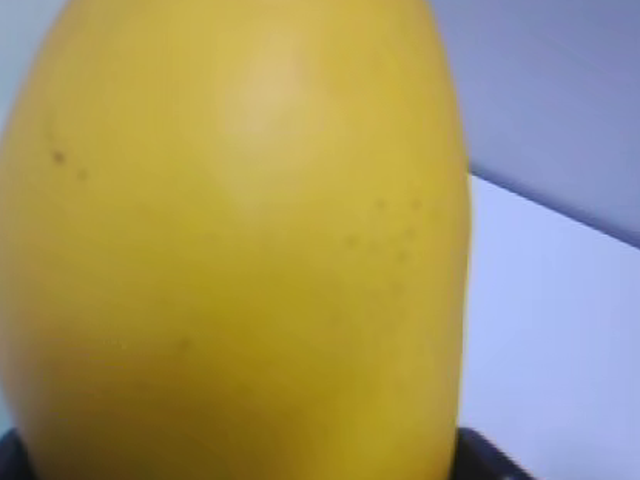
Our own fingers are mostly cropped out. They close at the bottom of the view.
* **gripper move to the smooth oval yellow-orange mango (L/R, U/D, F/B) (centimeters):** left: 0.2, up: 5.2, back: 3.3
